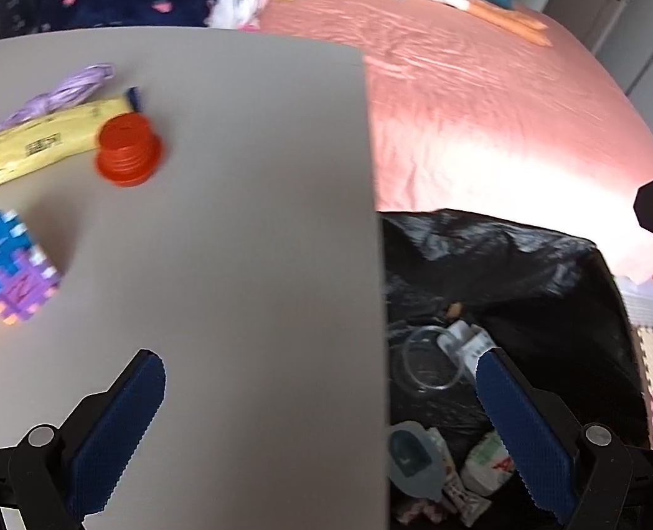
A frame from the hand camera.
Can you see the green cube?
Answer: no
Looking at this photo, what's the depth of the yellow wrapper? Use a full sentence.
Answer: Seen from the camera, the yellow wrapper lies at a depth of 0.19 metres.
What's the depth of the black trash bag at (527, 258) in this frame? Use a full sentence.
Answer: The camera depth at the black trash bag at (527, 258) is 0.39 metres.
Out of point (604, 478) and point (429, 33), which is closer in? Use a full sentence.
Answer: In the comparison between point (604, 478) and point (429, 33), the closer to the camera is point (604, 478).
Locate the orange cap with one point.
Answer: (129, 150)
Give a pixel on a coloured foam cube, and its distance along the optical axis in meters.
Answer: (9, 278), 0.13 metres
